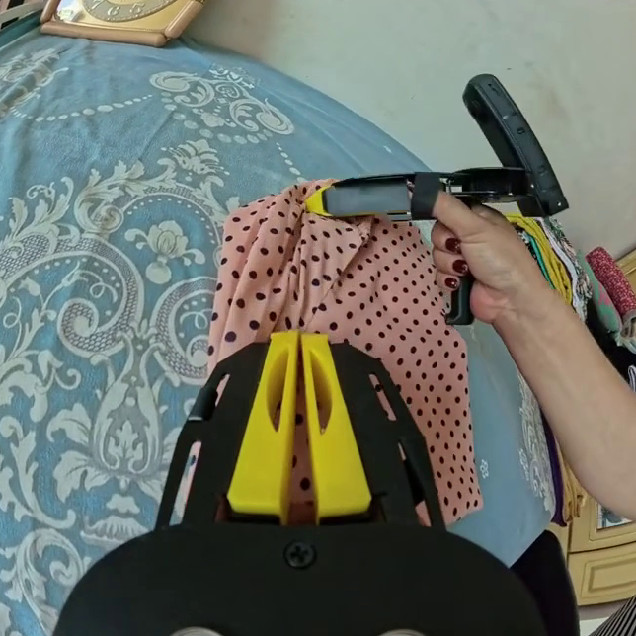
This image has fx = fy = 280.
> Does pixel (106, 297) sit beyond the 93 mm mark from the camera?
yes
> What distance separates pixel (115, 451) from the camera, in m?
0.133 m
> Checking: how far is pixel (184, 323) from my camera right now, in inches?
8.0 in
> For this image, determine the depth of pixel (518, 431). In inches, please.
18.6 in
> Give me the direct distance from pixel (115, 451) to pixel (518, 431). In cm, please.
67.4 cm
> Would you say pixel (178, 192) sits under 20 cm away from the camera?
no
